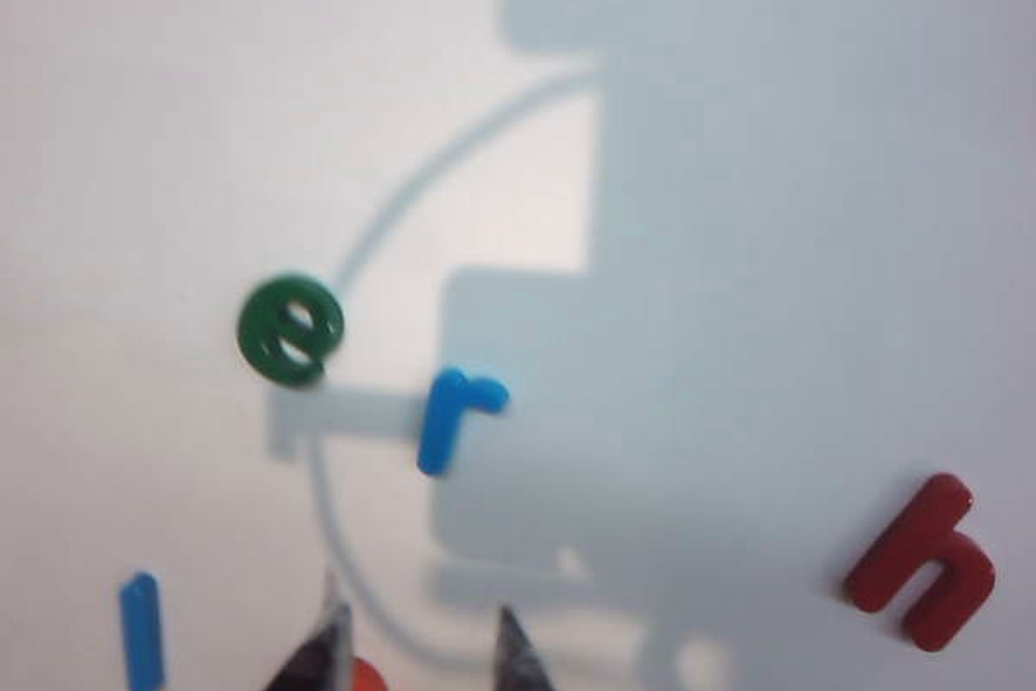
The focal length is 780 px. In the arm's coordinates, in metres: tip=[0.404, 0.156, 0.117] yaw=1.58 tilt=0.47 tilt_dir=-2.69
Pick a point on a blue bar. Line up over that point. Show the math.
Blue bar: pixel (140, 603)
Going straight down, the gripper lands at: (532, 444)
Gap right in the picture ≈ -0.095 m
Gap up in the picture ≈ -0.047 m
Picture right, in the arm's axes = (cos(yaw), sin(yaw)) = (cos(1.58), sin(1.58)) = (-0.009, 1.000)
Picture up, in the arm's axes = (-sin(yaw), cos(yaw)) = (-1.000, -0.009)
Move = gap right * picture right + gap up * picture up = -0.095 * (-0.009, 1.000) + (-0.047) * (-1.000, -0.009) = (0.048, -0.095) m
Goal = tip + move = (0.404, 0.156) + (0.048, -0.095) = (0.452, 0.061) m
Distance to move = sqrt(0.048^2 + (-0.095)^2) = 0.106 m
Lined up to begin with (within 0.02 m)? 0.106 >= 0.02, so no
